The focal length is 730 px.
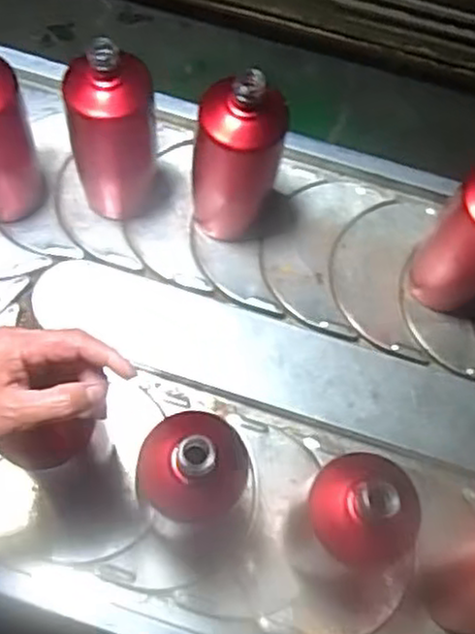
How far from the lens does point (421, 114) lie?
1781 millimetres

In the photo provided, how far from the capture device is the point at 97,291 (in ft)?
2.41

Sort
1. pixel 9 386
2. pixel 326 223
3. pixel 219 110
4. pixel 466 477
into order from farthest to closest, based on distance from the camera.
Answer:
pixel 326 223
pixel 466 477
pixel 219 110
pixel 9 386

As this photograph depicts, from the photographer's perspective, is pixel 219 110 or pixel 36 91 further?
pixel 36 91

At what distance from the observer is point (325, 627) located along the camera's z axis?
628 millimetres

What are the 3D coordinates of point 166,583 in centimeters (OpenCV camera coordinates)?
(-6.2, 23.2, 63.0)

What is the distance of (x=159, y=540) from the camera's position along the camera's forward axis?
647 millimetres

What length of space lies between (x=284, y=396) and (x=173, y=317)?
138 millimetres

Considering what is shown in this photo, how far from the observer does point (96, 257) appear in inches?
29.28

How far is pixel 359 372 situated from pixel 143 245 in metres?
0.26

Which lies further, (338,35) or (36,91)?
(338,35)

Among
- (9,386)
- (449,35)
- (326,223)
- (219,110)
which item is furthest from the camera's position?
(449,35)

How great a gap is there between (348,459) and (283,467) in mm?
170

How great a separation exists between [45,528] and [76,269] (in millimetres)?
256

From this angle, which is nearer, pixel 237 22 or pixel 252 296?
pixel 252 296

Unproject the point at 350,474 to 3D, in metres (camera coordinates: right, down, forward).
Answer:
(0.079, 0.111, 0.516)

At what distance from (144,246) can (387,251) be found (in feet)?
0.84

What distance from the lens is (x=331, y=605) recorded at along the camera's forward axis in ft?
2.10

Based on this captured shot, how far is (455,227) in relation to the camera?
66.8 cm

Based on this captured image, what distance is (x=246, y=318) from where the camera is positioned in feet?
2.41

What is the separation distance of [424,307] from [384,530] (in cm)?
32.3

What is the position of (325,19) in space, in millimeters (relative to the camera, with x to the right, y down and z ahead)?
(191, -651, 1620)

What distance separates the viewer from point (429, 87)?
1.74 metres
